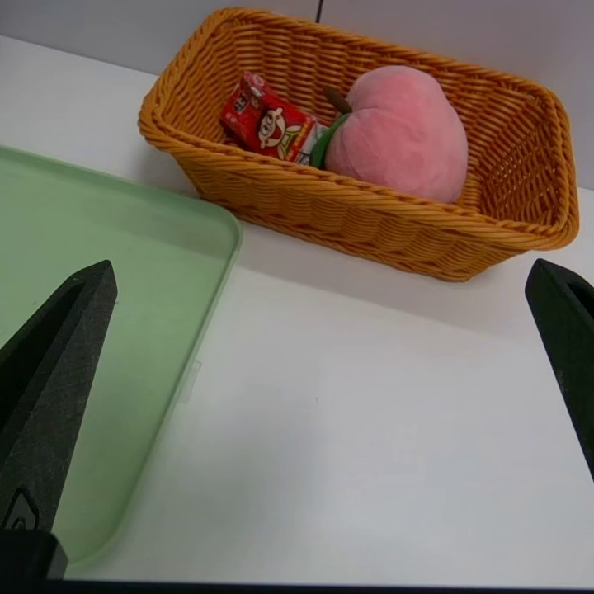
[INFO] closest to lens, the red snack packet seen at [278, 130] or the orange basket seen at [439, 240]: orange basket
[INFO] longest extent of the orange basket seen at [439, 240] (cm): 29
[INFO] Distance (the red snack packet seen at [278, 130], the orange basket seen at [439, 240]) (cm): 15
